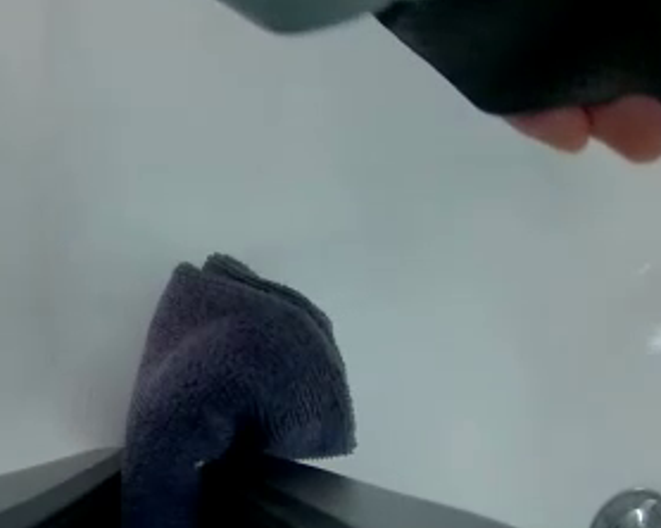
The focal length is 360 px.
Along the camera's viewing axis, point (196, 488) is 8 cm out.
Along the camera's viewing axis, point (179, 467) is 8 cm out.
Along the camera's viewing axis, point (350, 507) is 7 cm out.
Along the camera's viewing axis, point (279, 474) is 8 cm out.
